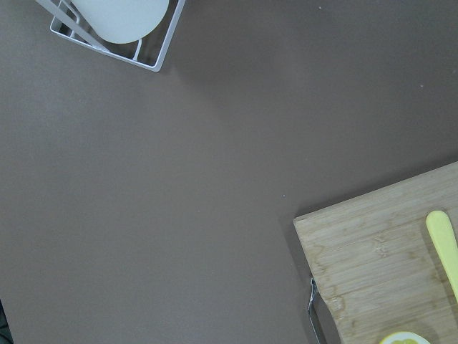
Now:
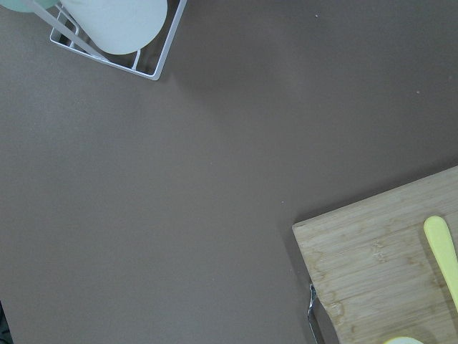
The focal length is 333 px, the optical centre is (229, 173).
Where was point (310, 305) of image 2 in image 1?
[311, 299]
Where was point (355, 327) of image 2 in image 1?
[355, 321]
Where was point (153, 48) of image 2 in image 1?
[154, 39]
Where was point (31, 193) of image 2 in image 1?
[31, 185]
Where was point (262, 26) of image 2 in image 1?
[265, 17]
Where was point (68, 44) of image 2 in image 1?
[68, 33]
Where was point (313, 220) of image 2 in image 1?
[314, 214]
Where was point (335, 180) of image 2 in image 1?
[337, 173]
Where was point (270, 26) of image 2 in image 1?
[273, 18]
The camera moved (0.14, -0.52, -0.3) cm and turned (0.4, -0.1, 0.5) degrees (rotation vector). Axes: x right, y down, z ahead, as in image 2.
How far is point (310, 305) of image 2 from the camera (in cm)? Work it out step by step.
In image 1: (311, 299)
Lens distortion: small
With the camera's turn undone = (311, 299) rotated by (-0.4, 0.1, -0.5) degrees = (313, 301)
Parallax in y = 301 − 305 = -4 px, too small to triangulate
Estimated depth ≈ 35.2 cm
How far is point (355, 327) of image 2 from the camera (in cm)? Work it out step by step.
In image 1: (355, 321)
Lens distortion: small
With the camera's turn undone = (355, 321) rotated by (-0.4, 0.1, -0.5) degrees = (357, 323)
Parallax in y = 323 − 327 = -4 px, too small to triangulate
Estimated depth ≈ 33.3 cm
